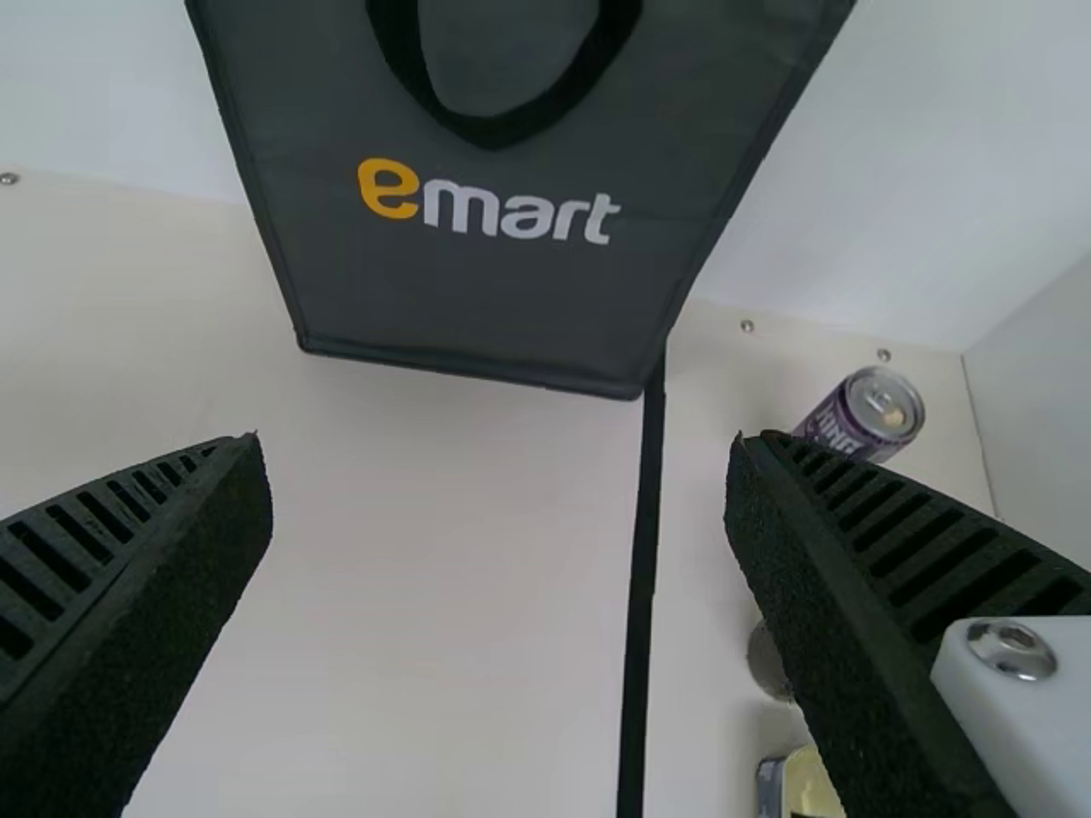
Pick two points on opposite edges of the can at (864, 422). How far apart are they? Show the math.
Real size ≈ 5.4 cm
Endpoints: (833, 390), (894, 452)
Apparent size = √((894 − 833)² + (452 − 390)²) = 87 px
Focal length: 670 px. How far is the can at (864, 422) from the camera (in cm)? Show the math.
Depth = focal length × real size / apparent size = 670 × 5.4 / 87 = 41.6 cm
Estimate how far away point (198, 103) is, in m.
0.528
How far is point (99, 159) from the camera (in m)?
0.590
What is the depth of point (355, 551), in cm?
48.3
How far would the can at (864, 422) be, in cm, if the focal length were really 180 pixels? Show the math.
Depth = focal length × real size / apparent size = 180 × 5.4 / 87 = 11.2 cm
